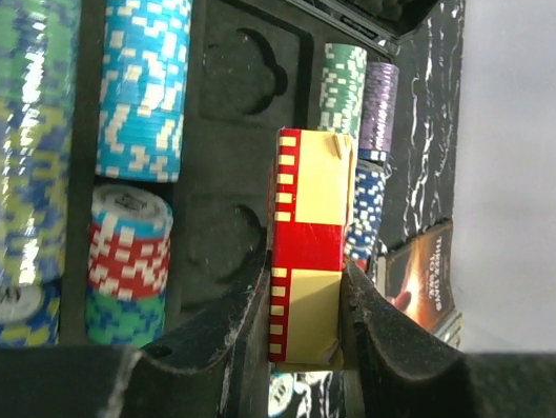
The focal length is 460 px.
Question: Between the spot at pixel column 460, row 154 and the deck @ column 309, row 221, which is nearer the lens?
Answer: That's the deck @ column 309, row 221.

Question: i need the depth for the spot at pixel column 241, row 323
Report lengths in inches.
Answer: I'd estimate 3.6 in.

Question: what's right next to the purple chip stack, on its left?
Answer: a stack of green chips

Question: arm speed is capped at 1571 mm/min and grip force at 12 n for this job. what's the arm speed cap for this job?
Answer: 1571 mm/min

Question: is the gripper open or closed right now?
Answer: closed on a box

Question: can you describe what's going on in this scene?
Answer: a dark gripper is over a black tray holding stacks of colorful poker chips, with a red and cream box between its fingers. more chips sit on a dark, streaky surface to the right, along with a small dark box with writing on it. a plain pale area fills the far right side.

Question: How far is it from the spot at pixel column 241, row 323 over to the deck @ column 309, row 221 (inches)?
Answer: Straight line: 1.7 in.

